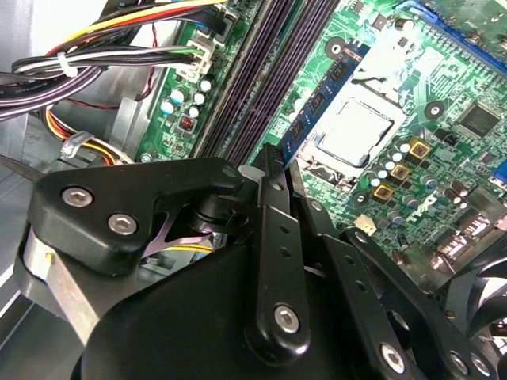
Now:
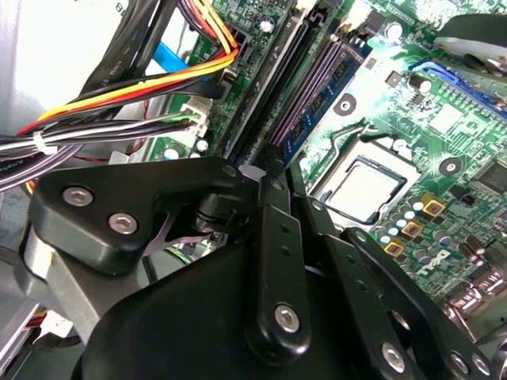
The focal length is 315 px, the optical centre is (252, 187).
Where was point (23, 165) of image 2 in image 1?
[47, 87]
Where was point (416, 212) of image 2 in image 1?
[403, 155]
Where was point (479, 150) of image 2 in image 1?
[461, 93]
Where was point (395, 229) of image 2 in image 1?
[384, 172]
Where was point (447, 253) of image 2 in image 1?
[434, 199]
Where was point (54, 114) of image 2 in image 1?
[78, 36]
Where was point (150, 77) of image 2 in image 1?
[161, 3]
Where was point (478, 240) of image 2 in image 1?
[462, 185]
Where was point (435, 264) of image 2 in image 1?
[423, 210]
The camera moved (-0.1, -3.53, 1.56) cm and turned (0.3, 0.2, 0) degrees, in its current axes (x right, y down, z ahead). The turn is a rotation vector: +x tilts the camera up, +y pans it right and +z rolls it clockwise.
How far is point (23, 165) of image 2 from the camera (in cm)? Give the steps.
In image 1: (47, 87)
Lens distortion: small
Corrected for the turn = (47, 87) rotated by (-0.3, -0.2, 0) degrees = (46, 89)
Disparity in y = 89 − 165 = -76 px
Pixels from centre = 89 − 187 = -98 px
Depth = (focal length × move down − pixels from centre × move ahead) ÷ disparity = (315 × (-3.53) − (-98) × 1.56) ÷ (-76) = (-1111.95 − (-152.88)) ÷ (-76) = -959.07 ÷ (-76) = 12.6 cm
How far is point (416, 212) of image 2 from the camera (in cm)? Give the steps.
In image 1: (403, 155)
Lens distortion: small
Corrected for the turn = (403, 155) rotated by (-0.3, -0.2, 0) degrees = (402, 157)
Disparity in y = 157 − 212 = -55 px
Pixels from centre = 157 − 187 = -30 px
Depth = (focal length × move down − pixels from centre × move ahead) ÷ disparity = (315 × (-3.53) − (-30) × 1.56) ÷ (-55) = (-1111.95 − (-46.8)) ÷ (-55) = -1065.15 ÷ (-55) = 19.4 cm
